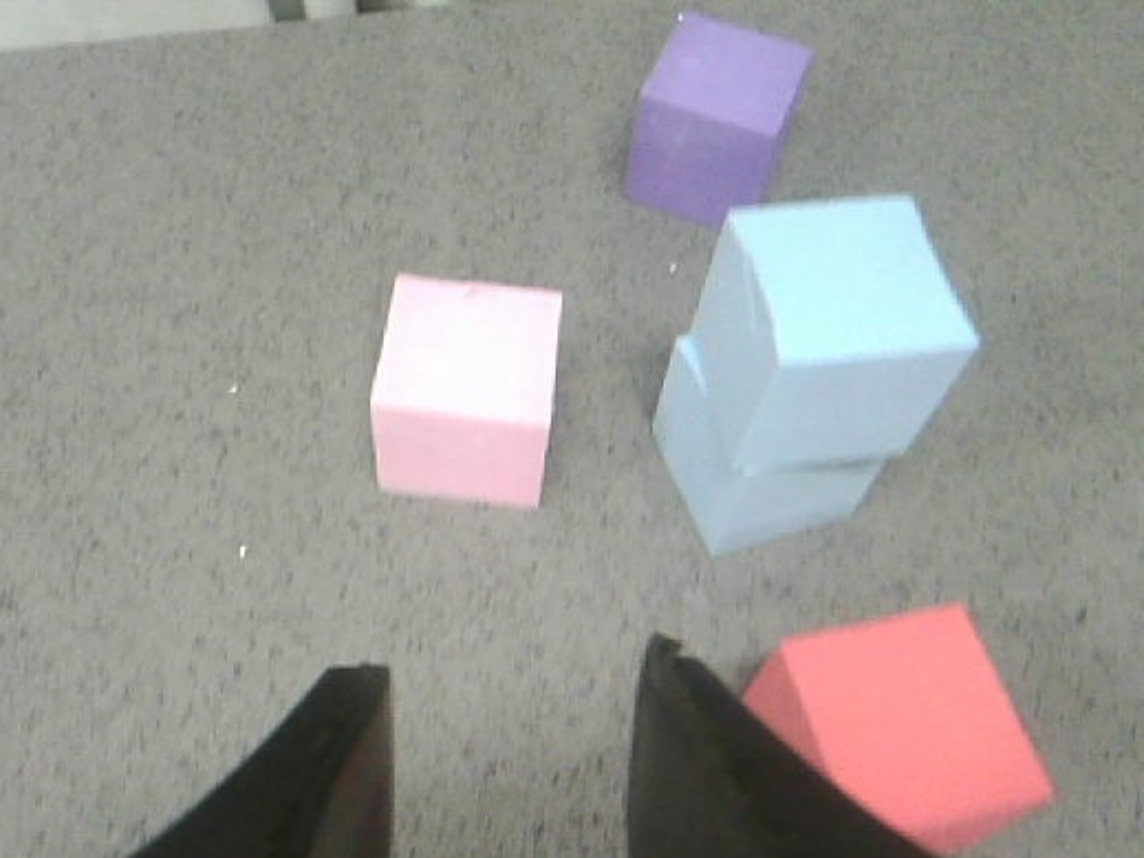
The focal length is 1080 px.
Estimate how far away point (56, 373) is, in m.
0.44
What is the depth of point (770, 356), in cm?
31.1
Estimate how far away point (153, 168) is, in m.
0.50
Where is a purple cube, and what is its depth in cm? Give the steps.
Location: (721, 89)
Edges: (641, 97), (782, 144)
Apparent size = sqrt((782 - 641)**2 + (144 - 97)**2) = 149 px
Actual size ~ 6.1 cm
Depth = focal length * actual size / apparent size = 1080 * 6.1 / 149 = 44.2 cm
